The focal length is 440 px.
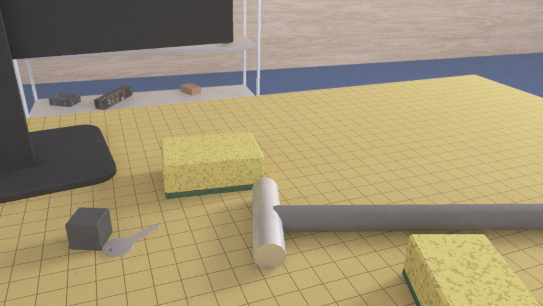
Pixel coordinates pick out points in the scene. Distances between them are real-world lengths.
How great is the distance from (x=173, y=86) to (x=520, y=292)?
8.950 feet

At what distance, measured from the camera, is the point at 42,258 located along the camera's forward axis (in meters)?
0.368

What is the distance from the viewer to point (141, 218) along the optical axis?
0.424 m

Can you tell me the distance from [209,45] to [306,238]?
1484 millimetres

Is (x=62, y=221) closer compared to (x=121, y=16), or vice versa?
(x=62, y=221)

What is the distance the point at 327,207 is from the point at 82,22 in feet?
1.104

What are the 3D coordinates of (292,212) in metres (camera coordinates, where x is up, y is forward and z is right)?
(-0.054, 0.397, 0.019)

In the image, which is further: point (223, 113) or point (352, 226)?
point (223, 113)

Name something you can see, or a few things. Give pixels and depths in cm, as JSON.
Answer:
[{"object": "cube", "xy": [89, 229], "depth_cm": 36.8}, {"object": "key", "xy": [125, 243], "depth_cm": 38.4}, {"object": "hammer", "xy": [373, 219], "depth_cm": 39.9}, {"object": "sponge", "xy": [210, 164], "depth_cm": 45.3}]

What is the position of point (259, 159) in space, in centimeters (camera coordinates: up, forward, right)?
(-0.7, 46.5, -1.3)

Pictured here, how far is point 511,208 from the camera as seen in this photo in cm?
41.1

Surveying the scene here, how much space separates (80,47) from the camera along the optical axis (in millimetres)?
493

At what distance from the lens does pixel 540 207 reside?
0.413 meters

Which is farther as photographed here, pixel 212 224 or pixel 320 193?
pixel 320 193

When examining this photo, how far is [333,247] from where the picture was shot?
39.1 centimetres

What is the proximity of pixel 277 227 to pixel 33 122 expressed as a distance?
1.494ft

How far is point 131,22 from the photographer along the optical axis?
508 mm

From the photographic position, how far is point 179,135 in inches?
24.01
